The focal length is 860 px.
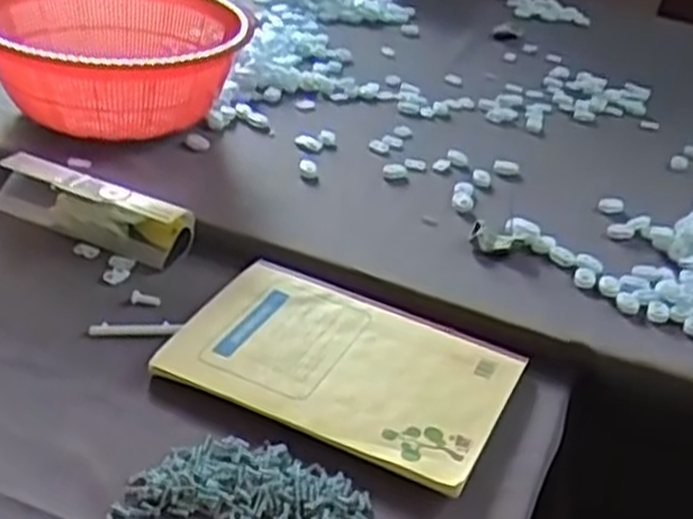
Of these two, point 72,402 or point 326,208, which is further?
point 326,208

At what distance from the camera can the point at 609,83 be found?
1.072 meters

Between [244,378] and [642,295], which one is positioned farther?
[642,295]

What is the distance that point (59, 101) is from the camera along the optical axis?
2.395ft

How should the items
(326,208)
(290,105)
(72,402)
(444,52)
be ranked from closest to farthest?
(72,402) < (326,208) < (290,105) < (444,52)

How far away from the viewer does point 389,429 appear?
0.508 metres

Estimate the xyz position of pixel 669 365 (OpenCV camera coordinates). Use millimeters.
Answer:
(225, 74, 598)

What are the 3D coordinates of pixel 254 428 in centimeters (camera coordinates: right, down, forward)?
(-5.4, 10.0, 50.2)

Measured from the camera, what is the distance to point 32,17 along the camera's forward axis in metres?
0.854

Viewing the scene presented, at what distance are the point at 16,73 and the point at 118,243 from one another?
172mm

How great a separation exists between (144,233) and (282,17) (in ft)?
1.857

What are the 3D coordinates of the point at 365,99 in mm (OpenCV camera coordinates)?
(20, -168, 961)

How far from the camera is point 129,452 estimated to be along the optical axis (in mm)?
481

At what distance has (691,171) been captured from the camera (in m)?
0.894

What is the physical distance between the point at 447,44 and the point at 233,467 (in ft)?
2.628

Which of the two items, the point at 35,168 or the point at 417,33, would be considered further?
the point at 417,33

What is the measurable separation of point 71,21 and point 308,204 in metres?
0.351

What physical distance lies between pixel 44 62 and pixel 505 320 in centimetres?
40.4

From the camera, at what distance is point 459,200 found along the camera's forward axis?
2.509 feet

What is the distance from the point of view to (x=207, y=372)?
52.9cm

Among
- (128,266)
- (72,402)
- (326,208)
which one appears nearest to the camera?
(72,402)

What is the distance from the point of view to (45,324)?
1.896ft

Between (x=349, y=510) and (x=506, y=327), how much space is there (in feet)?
0.703
